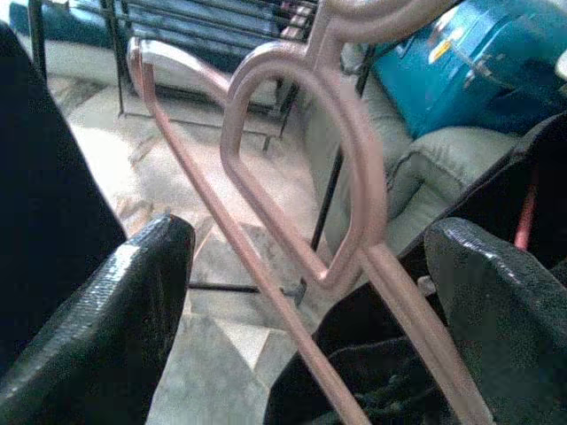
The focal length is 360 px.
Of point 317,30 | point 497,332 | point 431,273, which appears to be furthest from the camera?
point 317,30

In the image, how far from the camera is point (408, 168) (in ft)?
2.164

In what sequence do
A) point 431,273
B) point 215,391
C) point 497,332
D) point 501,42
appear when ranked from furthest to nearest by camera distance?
point 215,391 > point 501,42 > point 431,273 > point 497,332

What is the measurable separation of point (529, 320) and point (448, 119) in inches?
25.73

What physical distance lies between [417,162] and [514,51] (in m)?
0.220

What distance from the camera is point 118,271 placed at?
0.216 ft

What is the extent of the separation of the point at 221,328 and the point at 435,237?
2.611 feet

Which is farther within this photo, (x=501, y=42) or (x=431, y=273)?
(x=501, y=42)

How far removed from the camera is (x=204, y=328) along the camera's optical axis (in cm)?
81.1

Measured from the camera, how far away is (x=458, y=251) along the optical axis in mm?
83

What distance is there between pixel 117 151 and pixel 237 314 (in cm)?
61.7

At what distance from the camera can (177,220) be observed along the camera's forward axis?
3.76 inches

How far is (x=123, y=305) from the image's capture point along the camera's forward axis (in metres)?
0.060

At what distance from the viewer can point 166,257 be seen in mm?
78

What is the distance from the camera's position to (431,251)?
97mm

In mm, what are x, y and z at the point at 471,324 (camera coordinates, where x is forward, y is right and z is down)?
(79, 41, 26)

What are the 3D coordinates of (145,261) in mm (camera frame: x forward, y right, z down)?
(70, -27, 11)

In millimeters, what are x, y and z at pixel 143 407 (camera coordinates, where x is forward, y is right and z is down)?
(70, -28, 39)

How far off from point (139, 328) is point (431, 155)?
616 millimetres

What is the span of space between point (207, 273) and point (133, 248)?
86.7cm

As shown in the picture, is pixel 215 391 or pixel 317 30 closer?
pixel 317 30

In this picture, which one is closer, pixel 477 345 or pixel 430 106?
pixel 477 345

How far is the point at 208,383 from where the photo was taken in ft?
2.416
